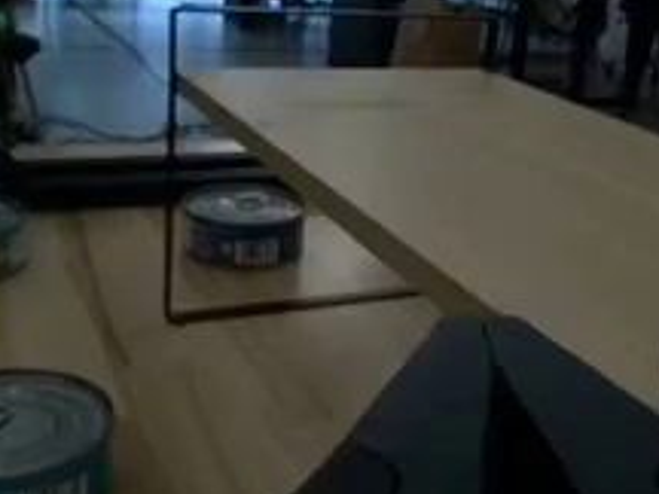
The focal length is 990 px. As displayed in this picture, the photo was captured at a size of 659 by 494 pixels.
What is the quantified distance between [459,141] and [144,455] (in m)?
0.195

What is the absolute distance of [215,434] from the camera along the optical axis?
465 mm

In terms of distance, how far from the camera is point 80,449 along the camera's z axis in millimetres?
393

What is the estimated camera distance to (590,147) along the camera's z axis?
1.400ft

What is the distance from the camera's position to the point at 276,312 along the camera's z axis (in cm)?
59.4

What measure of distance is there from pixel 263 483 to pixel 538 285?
203 mm

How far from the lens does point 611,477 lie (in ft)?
0.226

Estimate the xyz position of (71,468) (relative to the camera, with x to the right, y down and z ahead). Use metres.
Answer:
(-0.098, 0.084, 0.390)

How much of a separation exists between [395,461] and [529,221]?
0.263 m

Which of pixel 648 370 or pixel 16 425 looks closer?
pixel 648 370

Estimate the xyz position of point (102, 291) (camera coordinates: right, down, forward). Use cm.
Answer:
(-13.6, 2.6, 60.8)

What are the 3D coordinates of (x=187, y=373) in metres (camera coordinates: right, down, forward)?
(-0.072, 0.064, 0.516)

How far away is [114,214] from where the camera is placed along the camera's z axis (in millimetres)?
733

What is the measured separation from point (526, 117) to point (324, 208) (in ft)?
0.588

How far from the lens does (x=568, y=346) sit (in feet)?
0.768

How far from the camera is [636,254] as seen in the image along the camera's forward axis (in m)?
0.300

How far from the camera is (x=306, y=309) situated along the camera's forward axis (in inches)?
23.48

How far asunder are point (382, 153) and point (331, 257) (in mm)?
294

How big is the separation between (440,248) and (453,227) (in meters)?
0.022
